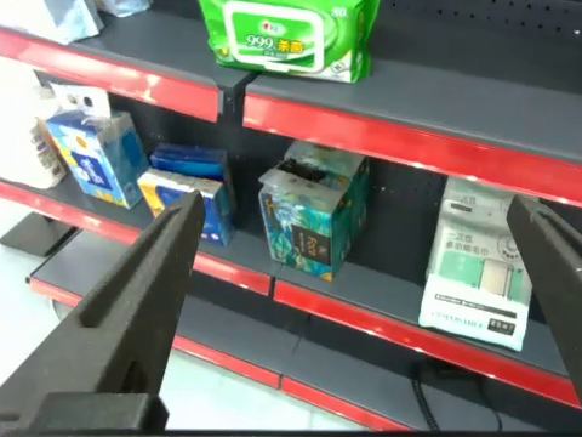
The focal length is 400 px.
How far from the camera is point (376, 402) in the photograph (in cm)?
90.0

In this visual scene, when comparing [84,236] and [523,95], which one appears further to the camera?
[84,236]

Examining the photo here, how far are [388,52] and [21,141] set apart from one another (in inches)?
29.82

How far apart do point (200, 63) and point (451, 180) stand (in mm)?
472

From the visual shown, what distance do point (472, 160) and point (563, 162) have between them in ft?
0.273

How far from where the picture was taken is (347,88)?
0.465m

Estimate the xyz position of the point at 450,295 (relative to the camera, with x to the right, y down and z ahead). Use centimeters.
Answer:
(26.8, 12.9, 63.9)

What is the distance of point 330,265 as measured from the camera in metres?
0.690

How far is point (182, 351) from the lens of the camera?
40.89 inches

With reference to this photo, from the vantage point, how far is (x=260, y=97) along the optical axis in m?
0.468

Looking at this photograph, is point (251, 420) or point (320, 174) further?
point (251, 420)

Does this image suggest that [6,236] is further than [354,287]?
Yes

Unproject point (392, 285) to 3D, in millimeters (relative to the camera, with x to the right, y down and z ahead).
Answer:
(188, 124, 716)

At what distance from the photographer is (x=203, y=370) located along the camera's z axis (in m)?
1.065

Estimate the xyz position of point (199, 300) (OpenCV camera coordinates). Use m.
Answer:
(-0.241, 0.221, 1.095)

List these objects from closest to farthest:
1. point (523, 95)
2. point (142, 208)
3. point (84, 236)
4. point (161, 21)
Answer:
point (523, 95), point (161, 21), point (142, 208), point (84, 236)

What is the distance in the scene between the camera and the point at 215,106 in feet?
1.575

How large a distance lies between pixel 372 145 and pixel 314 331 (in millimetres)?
701

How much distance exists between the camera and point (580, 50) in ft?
1.638

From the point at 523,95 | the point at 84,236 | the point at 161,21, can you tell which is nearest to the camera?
the point at 523,95

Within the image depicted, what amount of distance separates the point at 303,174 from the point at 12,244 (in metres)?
1.238

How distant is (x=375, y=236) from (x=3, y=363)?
3.504 feet

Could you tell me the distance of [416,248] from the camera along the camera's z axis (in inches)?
30.11
